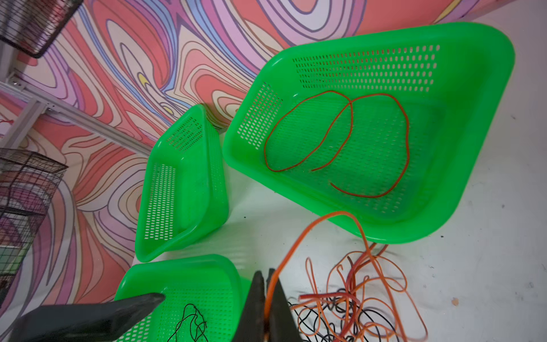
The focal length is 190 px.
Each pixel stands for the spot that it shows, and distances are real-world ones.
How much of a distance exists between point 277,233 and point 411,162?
0.245 m

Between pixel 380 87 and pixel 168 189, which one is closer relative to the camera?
pixel 380 87

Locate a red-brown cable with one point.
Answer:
[351, 118]

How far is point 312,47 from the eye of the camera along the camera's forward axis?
14.29 inches

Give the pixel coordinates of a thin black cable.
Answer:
(193,324)

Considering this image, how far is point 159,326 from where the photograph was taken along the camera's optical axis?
450mm

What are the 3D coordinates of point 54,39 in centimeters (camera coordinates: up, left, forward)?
(18.1, 30.6, 28.1)

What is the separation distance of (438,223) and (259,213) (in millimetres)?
294

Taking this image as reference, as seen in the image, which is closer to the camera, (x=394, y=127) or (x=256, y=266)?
(x=394, y=127)

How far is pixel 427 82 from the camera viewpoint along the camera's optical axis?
28.3 cm

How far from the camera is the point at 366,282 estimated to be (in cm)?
26.4

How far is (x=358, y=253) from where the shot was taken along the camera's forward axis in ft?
0.927

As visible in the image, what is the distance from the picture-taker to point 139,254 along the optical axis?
0.447 meters

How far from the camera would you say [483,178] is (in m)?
0.236

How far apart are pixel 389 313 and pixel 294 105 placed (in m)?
0.398

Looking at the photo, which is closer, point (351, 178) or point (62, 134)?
point (351, 178)

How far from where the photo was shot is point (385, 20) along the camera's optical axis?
1.167ft

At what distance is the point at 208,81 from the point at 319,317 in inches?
20.85

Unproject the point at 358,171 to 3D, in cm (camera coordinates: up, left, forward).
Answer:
(-0.1, -16.1, 32.1)
